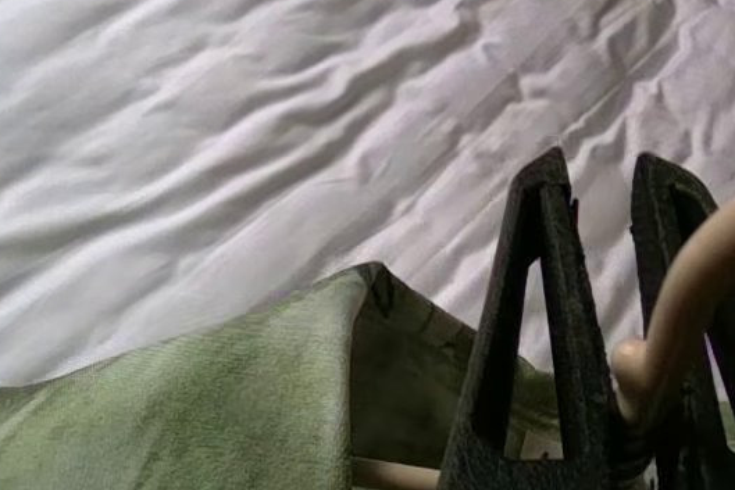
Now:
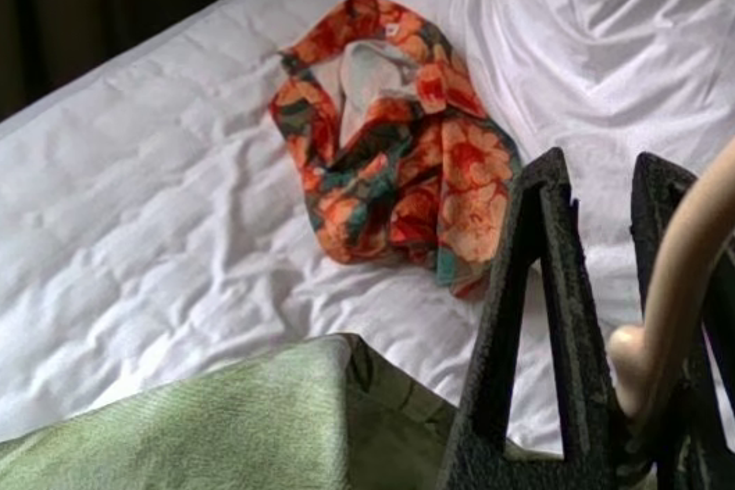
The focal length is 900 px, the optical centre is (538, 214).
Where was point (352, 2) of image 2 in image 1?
out of view
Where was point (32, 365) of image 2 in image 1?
out of view
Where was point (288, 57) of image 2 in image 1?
out of view
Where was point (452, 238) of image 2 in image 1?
out of view
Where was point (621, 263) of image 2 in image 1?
out of view
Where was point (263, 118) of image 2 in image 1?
out of view
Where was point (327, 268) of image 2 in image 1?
out of view
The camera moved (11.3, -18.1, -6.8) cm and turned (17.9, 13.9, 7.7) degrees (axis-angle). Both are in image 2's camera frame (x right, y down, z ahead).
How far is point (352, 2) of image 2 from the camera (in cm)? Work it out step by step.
Same point in image 1: out of view, so can't triangulate
Depth by eye ≈ 115.8 cm
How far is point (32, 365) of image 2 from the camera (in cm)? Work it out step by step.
Same point in image 1: out of view, so can't triangulate
Depth by eye ≈ 80.6 cm
